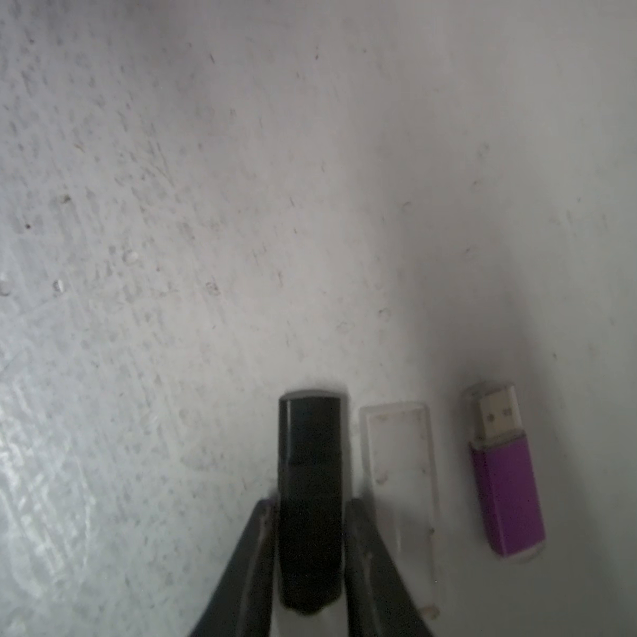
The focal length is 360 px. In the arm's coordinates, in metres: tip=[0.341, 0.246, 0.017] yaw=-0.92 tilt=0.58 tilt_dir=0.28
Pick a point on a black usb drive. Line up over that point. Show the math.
Black usb drive: pixel (309, 436)
Where the gripper would land: (312, 519)
Gap right in the image ~ -0.001 m
Gap up in the image ~ 0.021 m
Image right, in the arm's axes = (cos(yaw), sin(yaw)) = (cos(-0.92), sin(-0.92)) = (0.606, -0.796)
Image up, in the arm's axes = (-sin(yaw), cos(yaw)) = (0.796, 0.606)
Move = gap right * image right + gap up * image up = -0.001 * (0.606, -0.796) + 0.021 * (0.796, 0.606) = (0.016, 0.014) m
New position = tip + move = (0.341, 0.246) + (0.016, 0.014) = (0.357, 0.260) m
Distance to move = sqrt(0.016**2 + 0.014**2) = 0.021 m
Already lined up (within 0.02 m)? 0.021 >= 0.02, so no
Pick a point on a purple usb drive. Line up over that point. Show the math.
Purple usb drive: pixel (508, 484)
Where the gripper would land: (312, 519)
Gap right in the image ~ 0.061 m
Gap up in the image ~ 0.005 m
Image right, in the arm's axes = (cos(yaw), sin(yaw)) = (cos(-0.92), sin(-0.92)) = (0.606, -0.796)
Image up, in the arm's axes = (-sin(yaw), cos(yaw)) = (0.796, 0.606)
Move = gap right * image right + gap up * image up = 0.061 * (0.606, -0.796) + 0.005 * (0.796, 0.606) = (0.041, -0.046) m
New position = tip + move = (0.341, 0.246) + (0.041, -0.046) = (0.382, 0.200) m
Distance to move = sqrt(0.041**2 + (-0.046)**2) = 0.062 m
Already lined up (within 0.02 m)? 0.062 >= 0.02, so no
